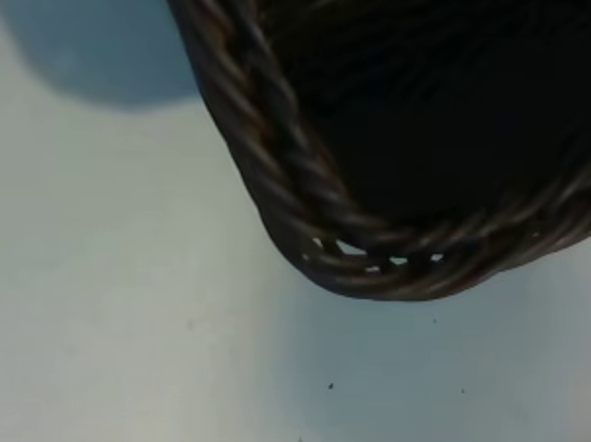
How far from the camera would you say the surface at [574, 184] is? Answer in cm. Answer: 26.7 cm
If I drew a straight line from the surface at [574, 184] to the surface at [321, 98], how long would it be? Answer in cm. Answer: 10.5 cm
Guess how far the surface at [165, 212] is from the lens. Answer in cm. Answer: 36.6 cm
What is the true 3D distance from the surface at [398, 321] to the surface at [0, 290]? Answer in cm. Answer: 15.9 cm
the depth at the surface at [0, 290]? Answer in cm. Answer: 35.1 cm
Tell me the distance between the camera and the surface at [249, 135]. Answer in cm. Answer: 24.3 cm
